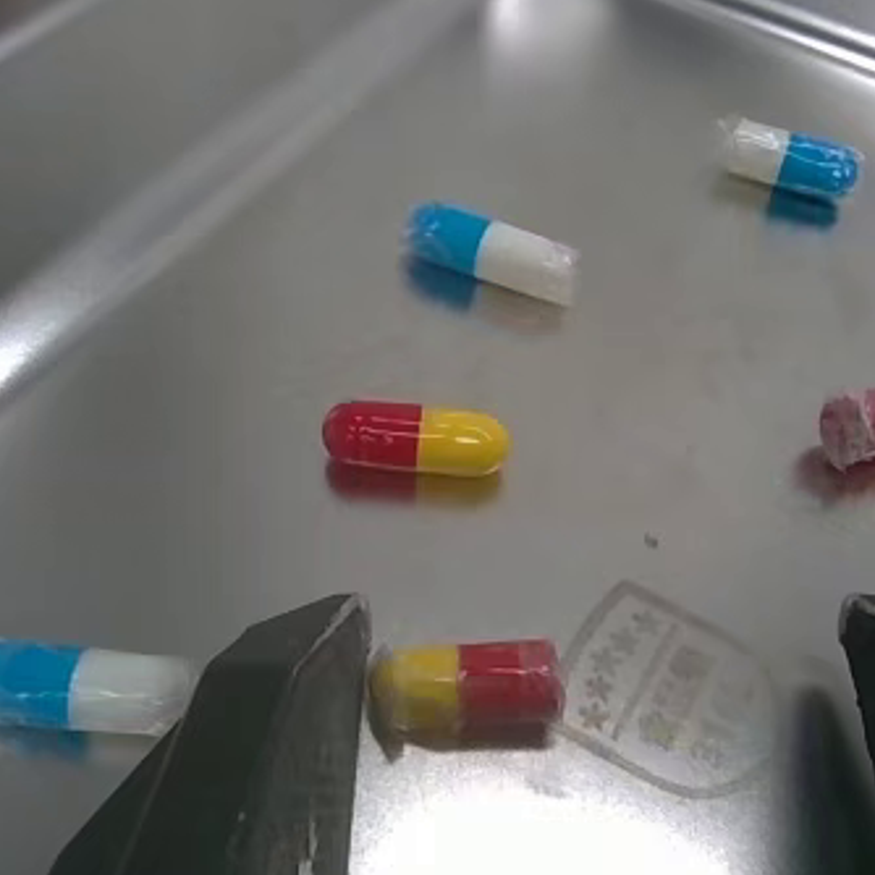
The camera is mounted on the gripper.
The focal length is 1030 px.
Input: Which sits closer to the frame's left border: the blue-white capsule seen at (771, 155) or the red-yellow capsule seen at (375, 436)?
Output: the red-yellow capsule
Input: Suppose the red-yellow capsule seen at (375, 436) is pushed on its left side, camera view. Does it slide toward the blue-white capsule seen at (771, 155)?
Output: yes
